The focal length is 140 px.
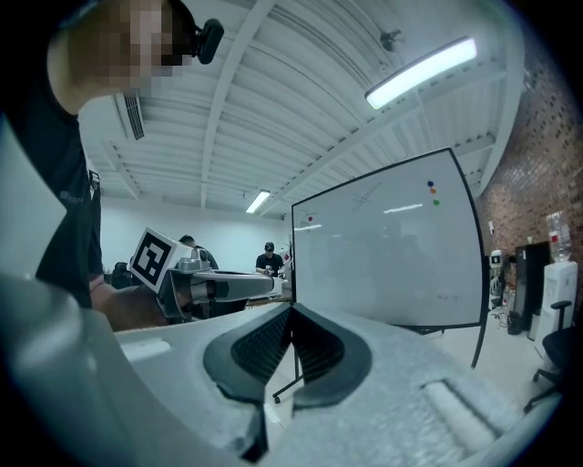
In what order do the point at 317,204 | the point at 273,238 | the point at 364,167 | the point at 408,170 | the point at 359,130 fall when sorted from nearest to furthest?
1. the point at 408,170
2. the point at 317,204
3. the point at 359,130
4. the point at 364,167
5. the point at 273,238

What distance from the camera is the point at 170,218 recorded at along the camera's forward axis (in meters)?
2.85

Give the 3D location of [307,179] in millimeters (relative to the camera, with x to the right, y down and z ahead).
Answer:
(285, -1048, 2501)

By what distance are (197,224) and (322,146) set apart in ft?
11.36

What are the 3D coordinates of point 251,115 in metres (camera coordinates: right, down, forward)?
(-0.494, -1.450, 1.334)

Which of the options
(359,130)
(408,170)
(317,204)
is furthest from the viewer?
(359,130)

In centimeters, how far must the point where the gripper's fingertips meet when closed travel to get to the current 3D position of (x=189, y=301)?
13.3

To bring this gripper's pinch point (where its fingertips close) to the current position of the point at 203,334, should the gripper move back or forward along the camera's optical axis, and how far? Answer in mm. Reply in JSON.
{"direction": "back", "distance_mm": 53}

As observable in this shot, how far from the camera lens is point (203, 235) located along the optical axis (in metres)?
3.28

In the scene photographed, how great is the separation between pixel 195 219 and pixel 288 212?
9.436ft

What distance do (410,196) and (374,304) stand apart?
0.61m

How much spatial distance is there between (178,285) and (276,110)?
1.95 metres

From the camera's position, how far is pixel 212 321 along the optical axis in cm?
6.6

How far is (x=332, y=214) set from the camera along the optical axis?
3.009 ft

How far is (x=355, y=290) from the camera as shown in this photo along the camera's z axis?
0.74 metres

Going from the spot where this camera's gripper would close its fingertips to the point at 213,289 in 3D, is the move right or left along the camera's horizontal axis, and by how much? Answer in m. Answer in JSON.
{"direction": "left", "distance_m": 0.091}

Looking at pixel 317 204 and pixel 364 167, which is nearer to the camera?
pixel 317 204

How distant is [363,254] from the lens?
2.417ft

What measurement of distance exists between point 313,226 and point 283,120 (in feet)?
4.90

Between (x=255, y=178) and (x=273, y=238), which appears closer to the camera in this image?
(x=255, y=178)

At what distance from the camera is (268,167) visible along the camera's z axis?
2386mm

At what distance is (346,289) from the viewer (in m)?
0.78

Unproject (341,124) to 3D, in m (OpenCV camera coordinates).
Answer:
(0.651, -1.471, 1.499)

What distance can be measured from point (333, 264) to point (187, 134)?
2446mm

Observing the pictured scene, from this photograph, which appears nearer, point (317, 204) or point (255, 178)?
point (317, 204)

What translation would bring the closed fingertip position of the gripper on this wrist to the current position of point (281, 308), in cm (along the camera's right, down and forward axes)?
(-0.2, 0.3, -1.0)

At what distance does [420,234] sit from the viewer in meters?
0.53
